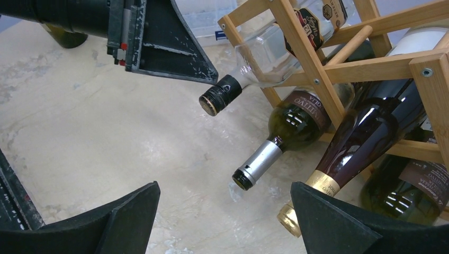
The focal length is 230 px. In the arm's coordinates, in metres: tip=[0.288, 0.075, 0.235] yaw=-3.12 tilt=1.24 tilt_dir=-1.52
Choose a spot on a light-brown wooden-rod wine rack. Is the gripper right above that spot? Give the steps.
Light-brown wooden-rod wine rack: at (423, 65)
Where the gripper would land: (238, 227)
Gap right in the image ≈ 0.150 m
Gap up in the image ≈ 0.085 m
Image right, in the arm's axes = (cos(yaw), sin(yaw)) = (cos(-3.12), sin(-3.12)) = (-1.000, -0.022)
Image up, in the arm's axes = (-sin(yaw), cos(yaw)) = (0.022, -1.000)
Move = gap right × image right + gap up × image up = 0.150 × (-1.000, -0.022) + 0.085 × (0.022, -1.000) = (-0.148, -0.088) m
Target = tip + move = (0.288, 0.075) + (-0.148, -0.088) = (0.140, -0.013) m
Distance to move = √((-0.148)² + (-0.088)²) = 0.172 m
Lined up (within 0.02 m)? 0.172 ≥ 0.02, so no
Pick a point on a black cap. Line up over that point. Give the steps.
Black cap: at (215, 99)
Where the gripper would land: (238, 227)
Gap right in the image ≈ -0.016 m
Gap up in the image ≈ 0.117 m
Image right, in the arm's axes = (cos(yaw), sin(yaw)) = (cos(-3.12), sin(-3.12)) = (-1.000, -0.022)
Image up, in the arm's axes = (-sin(yaw), cos(yaw)) = (0.022, -1.000)
Move = gap right × image right + gap up × image up = -0.016 × (-1.000, -0.022) + 0.117 × (0.022, -1.000) = (0.019, -0.117) m
Target = tip + move = (0.288, 0.075) + (0.019, -0.117) = (0.307, -0.042) m
Distance to move = √(0.019² + (-0.117)²) = 0.119 m
Lined up before the move (within 0.02 m)? 0.119 ≥ 0.02, so no
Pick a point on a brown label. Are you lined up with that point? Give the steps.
Brown label: at (301, 98)
Where the gripper would land: (238, 227)
Gap right in the image ≈ 0.092 m
Gap up in the image ≈ 0.144 m
Image right, in the arm's axes = (cos(yaw), sin(yaw)) = (cos(-3.12), sin(-3.12)) = (-1.000, -0.022)
Image up, in the arm's axes = (-sin(yaw), cos(yaw)) = (0.022, -1.000)
Move = gap right × image right + gap up × image up = 0.092 × (-1.000, -0.022) + 0.144 × (0.022, -1.000) = (-0.089, -0.146) m
Target = tip + move = (0.288, 0.075) + (-0.089, -0.146) = (0.199, -0.071) m
Distance to move = √((-0.089)² + (-0.146)²) = 0.171 m
Lined up (within 0.02 m)? 0.171 ≥ 0.02, so no
